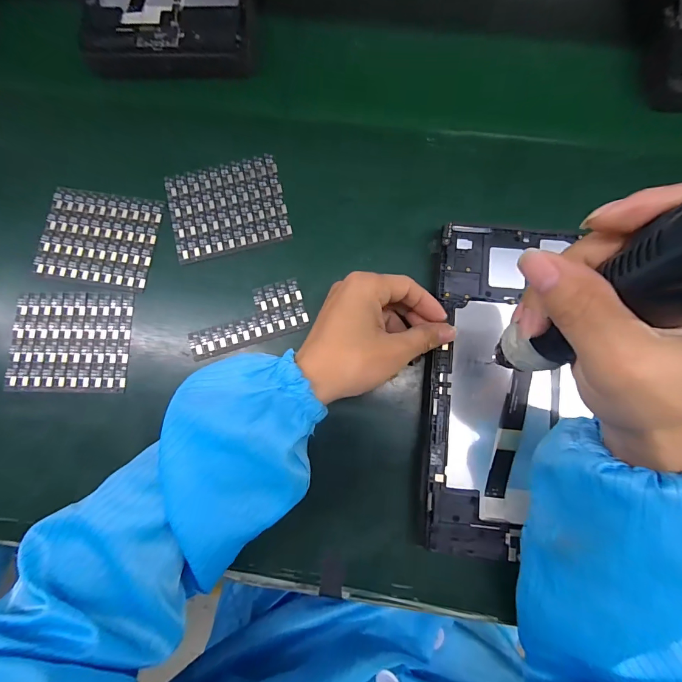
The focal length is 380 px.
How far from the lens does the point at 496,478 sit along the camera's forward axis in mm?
269

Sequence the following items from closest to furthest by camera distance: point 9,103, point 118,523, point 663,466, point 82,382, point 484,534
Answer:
1. point 663,466
2. point 118,523
3. point 484,534
4. point 82,382
5. point 9,103

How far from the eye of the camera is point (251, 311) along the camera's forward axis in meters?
0.315

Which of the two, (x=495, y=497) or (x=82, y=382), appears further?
(x=82, y=382)

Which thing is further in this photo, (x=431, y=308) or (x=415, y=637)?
(x=415, y=637)

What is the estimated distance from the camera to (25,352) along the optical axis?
0.313 meters

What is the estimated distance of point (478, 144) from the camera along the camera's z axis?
33.4 centimetres

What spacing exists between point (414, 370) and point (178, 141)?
618 mm

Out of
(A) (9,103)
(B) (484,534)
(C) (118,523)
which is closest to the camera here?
(C) (118,523)

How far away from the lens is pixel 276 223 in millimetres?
325

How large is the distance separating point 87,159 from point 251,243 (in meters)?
0.436

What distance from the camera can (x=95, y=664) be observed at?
0.659 ft

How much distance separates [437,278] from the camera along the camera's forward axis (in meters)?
0.292

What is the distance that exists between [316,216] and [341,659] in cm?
35.4

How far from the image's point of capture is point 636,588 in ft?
0.577

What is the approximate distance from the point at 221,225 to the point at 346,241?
0.358 feet

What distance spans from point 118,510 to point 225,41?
39.3cm

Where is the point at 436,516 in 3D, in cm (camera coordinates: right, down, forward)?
(6.7, 12.4, 26.4)

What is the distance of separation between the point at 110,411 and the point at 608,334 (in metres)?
0.341

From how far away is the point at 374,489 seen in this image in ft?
1.001

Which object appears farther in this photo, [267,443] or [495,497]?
[495,497]

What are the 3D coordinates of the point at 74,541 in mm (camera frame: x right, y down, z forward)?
(-156, 117, 220)

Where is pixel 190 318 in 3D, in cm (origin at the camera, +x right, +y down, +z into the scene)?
(-12.7, -1.9, 31.5)
